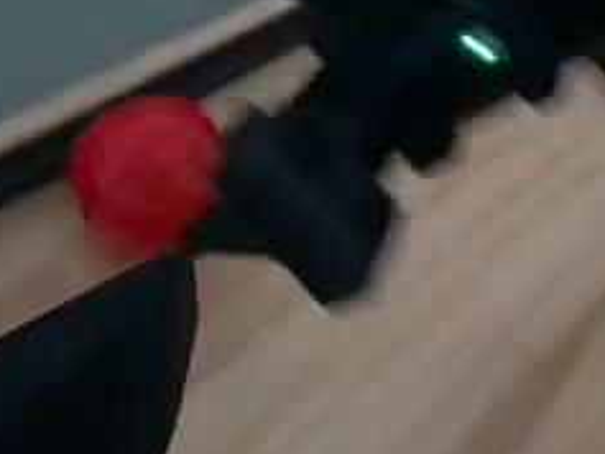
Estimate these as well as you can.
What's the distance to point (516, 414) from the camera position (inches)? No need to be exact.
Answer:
19
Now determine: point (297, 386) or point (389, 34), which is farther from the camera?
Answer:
point (297, 386)
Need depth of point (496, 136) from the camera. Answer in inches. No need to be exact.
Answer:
22
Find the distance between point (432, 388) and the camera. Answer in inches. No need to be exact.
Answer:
18
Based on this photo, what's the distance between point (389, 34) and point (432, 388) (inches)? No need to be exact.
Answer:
11
